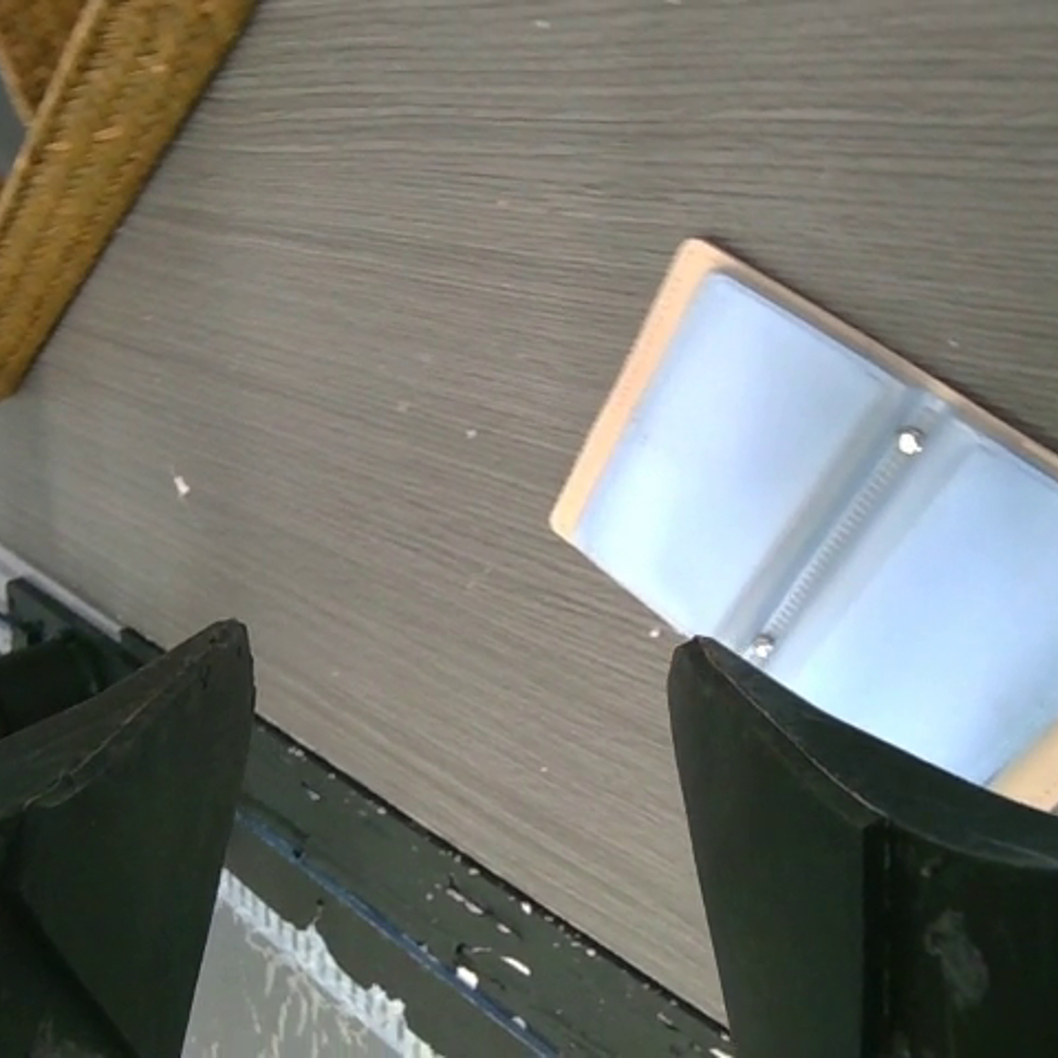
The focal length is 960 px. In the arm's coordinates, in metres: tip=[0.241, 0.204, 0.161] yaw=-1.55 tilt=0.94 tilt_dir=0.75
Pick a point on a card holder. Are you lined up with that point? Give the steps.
Card holder: at (807, 501)
Going straight down, the gripper lands at: (824, 505)
Error right in the image ≈ -0.004 m
Error up in the image ≈ 0.000 m
Image right, in the arm's axes = (cos(yaw), sin(yaw)) = (cos(-1.55), sin(-1.55)) = (0.021, -1.000)
Image up, in the arm's axes = (-sin(yaw), cos(yaw)) = (1.000, 0.021)
Move = error right * image right + error up * image up = -0.004 * (0.021, -1.000) + 0.000 * (1.000, 0.021) = (0.000, 0.004) m
New position = tip + move = (0.241, 0.204) + (0.000, 0.004) = (0.241, 0.208) m
Distance to move = sqrt(0.000^2 + 0.004^2) = 0.004 m
Lined up (within 0.02 m)? 0.004 < 0.02, so yes
